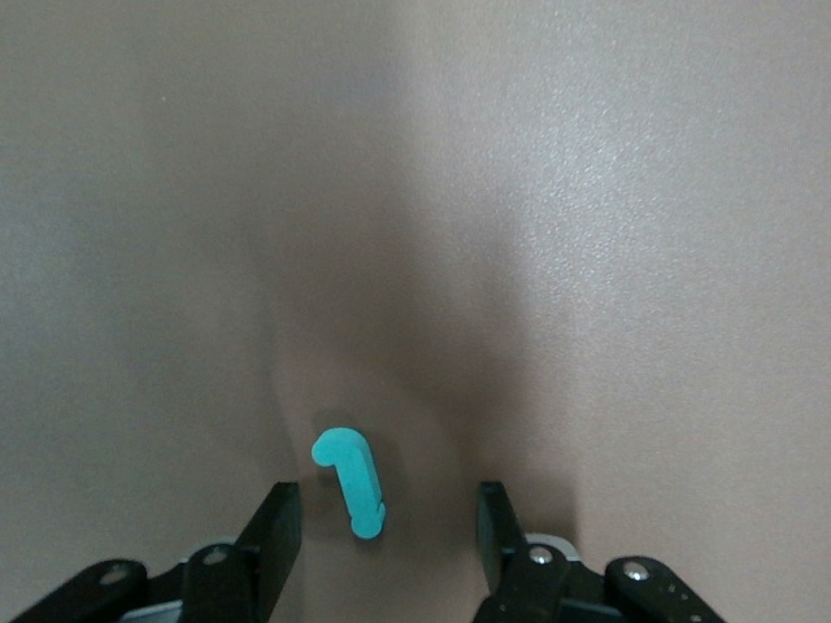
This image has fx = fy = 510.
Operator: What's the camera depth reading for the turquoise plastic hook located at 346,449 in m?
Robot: 0.146 m
